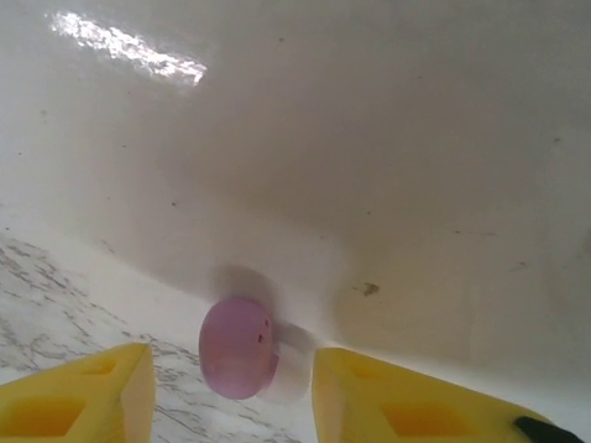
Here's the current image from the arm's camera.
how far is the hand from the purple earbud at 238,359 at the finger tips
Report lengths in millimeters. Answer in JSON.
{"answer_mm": 5}

